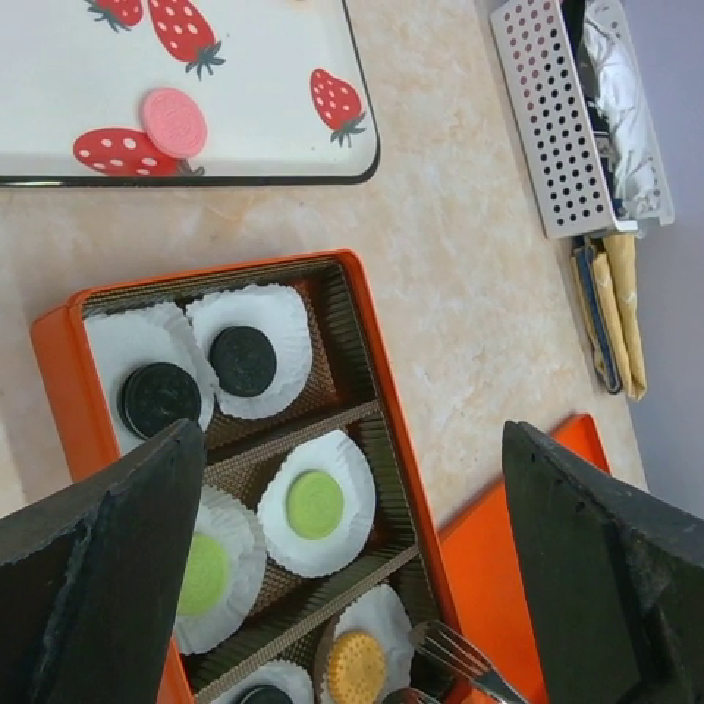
Poking the pink cookie at x=173, y=121 so it drifts toward the orange cookie at x=355, y=659: left or right side, as the camera sees it? -> Left
If the wrist camera were aimed at the orange cookie at x=355, y=659, which way should it pan to aim at the pink cookie at x=173, y=121, right or left? -> Left
Would the test x < width / 2 evaluate to true for the strawberry-printed tray at x=0, y=84? -> Yes
Working up from the photo's lower edge, would the orange cookie at x=355, y=659 be met sooner than the pink cookie at x=173, y=121? -> Yes
